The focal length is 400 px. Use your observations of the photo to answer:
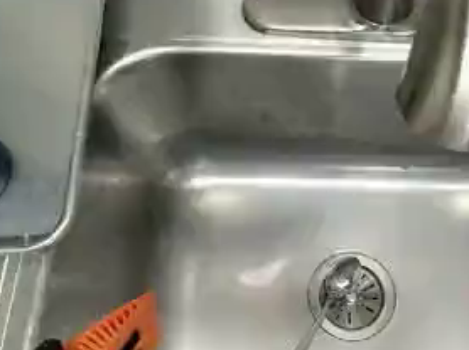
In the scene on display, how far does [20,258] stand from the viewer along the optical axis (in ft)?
1.13

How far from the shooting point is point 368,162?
51.8cm

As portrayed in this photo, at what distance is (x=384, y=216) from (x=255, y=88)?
0.805ft

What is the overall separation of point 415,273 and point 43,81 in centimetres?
45.8

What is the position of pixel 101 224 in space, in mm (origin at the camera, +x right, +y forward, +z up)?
(-121, 408, -48)

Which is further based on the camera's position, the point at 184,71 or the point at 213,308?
the point at 213,308

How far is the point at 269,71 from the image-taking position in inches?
16.06

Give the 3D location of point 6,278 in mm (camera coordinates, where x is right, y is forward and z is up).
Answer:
(-170, 340, -80)

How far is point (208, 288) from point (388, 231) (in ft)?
0.81

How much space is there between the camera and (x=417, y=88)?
0.520 ft

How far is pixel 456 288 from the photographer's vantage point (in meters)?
0.47

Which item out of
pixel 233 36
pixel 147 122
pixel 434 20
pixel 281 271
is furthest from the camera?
pixel 281 271

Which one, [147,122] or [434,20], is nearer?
[434,20]

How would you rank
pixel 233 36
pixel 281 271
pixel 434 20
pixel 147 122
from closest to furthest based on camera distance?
pixel 434 20, pixel 233 36, pixel 147 122, pixel 281 271

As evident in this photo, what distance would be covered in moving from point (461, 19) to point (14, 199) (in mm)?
340

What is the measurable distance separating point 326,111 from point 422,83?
0.30m

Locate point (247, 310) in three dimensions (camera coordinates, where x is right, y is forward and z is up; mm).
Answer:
(16, 500, -170)

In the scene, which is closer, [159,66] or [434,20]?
[434,20]

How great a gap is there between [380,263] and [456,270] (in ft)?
0.33

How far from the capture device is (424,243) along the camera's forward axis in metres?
0.50

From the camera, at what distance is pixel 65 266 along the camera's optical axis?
1.164 feet

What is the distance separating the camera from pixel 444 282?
47.7 cm

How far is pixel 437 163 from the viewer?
0.51 m
